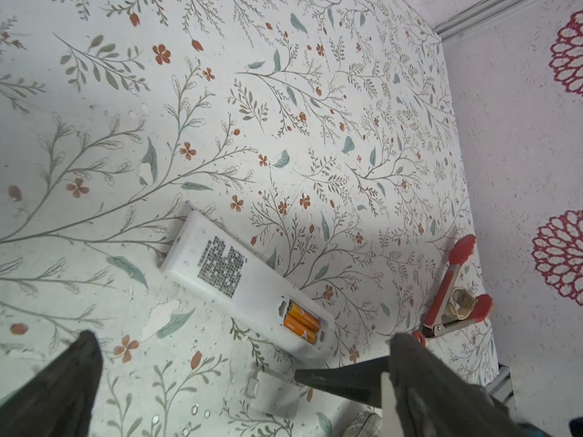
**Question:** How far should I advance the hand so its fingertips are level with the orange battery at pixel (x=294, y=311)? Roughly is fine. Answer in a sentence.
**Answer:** Along where the gripper points, the separation between its tips and the orange battery at pixel (x=294, y=311) is 13 cm.

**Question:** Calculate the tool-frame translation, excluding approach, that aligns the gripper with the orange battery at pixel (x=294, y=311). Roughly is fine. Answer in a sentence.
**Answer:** To center the orange battery at pixel (x=294, y=311) on the tool axis, the gripper moves 4 cm right and 13 cm down.

